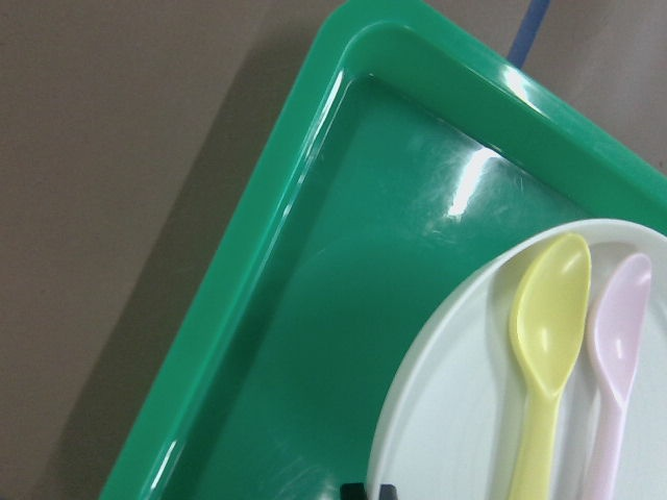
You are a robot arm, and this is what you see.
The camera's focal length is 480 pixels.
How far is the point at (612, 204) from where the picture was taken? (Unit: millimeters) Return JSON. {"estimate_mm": 256}
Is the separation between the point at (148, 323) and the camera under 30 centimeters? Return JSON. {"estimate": true}
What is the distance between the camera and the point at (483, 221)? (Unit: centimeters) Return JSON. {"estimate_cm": 24}
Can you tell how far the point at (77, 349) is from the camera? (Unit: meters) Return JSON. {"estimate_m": 0.19}
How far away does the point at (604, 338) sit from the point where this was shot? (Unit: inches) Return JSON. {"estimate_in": 7}
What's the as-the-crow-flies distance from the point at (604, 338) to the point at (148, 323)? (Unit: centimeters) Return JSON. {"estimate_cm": 18}
